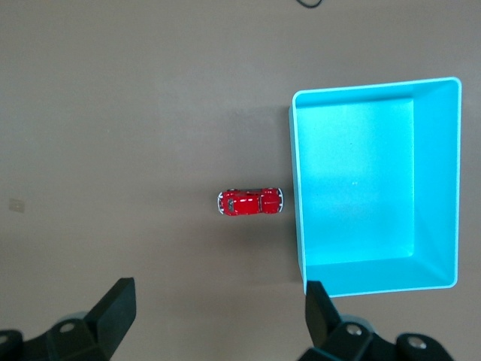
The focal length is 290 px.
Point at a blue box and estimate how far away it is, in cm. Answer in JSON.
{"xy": [297, 195], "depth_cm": 47.7}
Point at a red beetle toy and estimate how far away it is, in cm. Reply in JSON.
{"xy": [249, 201], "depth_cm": 48.5}
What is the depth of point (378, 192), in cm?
53.2
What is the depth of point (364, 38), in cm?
49.6
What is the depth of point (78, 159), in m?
0.53
